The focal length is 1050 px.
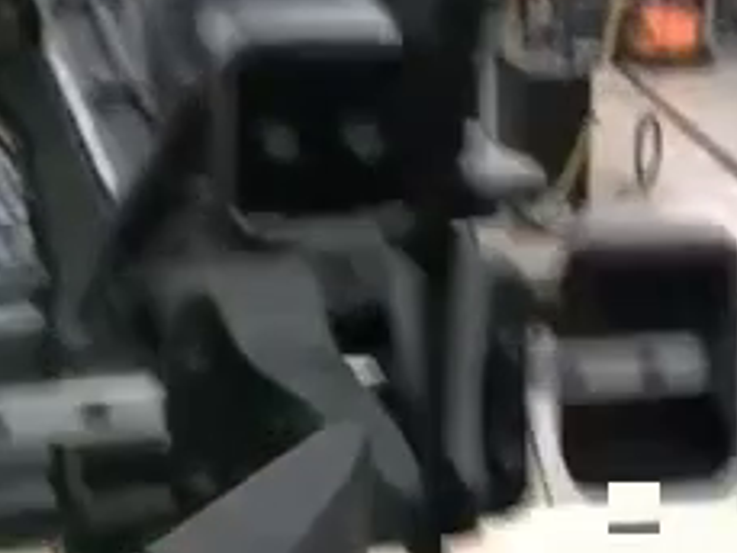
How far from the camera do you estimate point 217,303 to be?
0.209 metres

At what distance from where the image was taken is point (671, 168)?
14.673ft

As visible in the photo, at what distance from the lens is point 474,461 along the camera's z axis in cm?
17.7

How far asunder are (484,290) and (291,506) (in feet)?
0.453

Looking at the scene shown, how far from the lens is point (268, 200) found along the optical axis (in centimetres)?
23.8

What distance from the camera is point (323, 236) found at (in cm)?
23.7

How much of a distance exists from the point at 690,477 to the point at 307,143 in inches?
4.66

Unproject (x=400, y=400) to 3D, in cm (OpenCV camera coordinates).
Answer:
(0.6, 2.3, 19.6)

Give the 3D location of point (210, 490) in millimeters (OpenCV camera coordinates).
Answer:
(-31, 43, 211)

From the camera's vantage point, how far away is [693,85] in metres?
5.712

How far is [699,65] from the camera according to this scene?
576.2cm

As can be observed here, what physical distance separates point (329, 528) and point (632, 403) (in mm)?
162

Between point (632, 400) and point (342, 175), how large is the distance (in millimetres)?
84

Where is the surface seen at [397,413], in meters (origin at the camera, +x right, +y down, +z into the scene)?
(0.006, 0.025, 0.193)

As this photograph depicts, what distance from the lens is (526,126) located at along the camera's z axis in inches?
151.32

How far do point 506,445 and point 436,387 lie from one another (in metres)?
0.018

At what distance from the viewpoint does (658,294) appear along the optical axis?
0.776 ft

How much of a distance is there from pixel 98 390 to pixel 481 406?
0.082 meters
